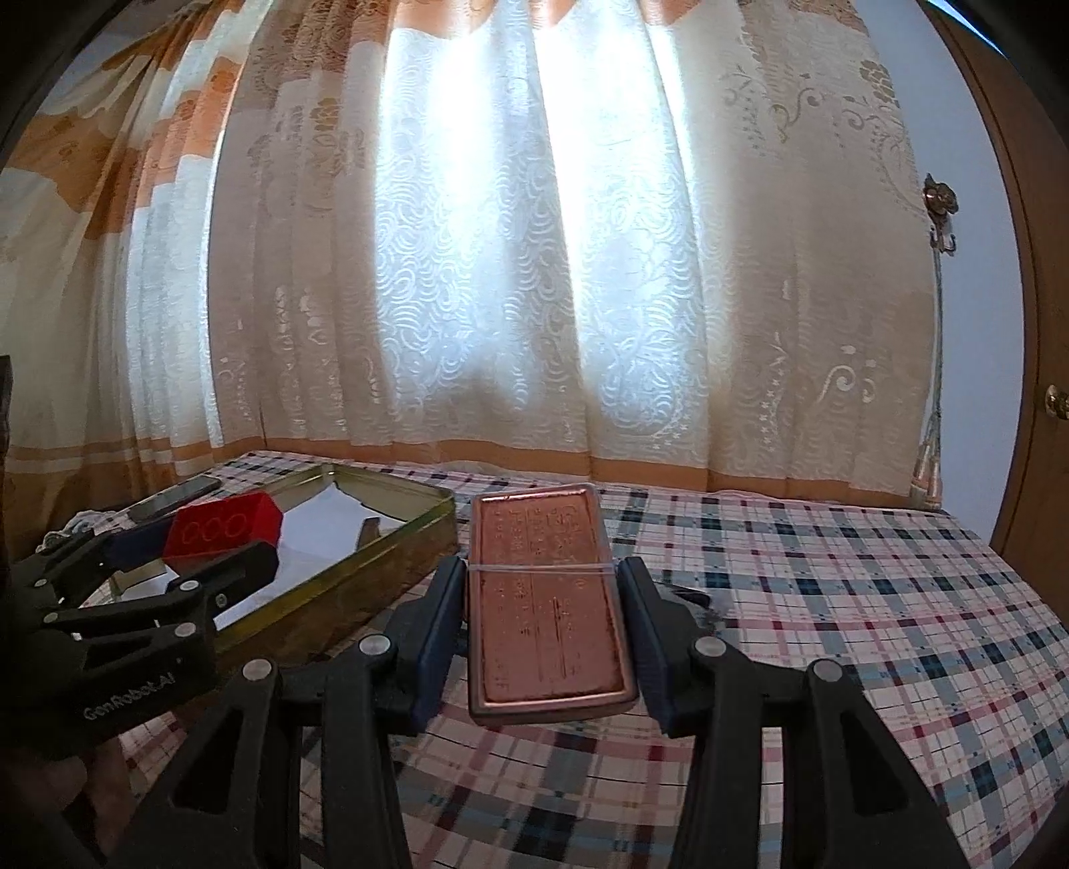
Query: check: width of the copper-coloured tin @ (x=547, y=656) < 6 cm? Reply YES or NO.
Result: YES.
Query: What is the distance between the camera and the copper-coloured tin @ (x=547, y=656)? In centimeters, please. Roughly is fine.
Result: 9 cm.
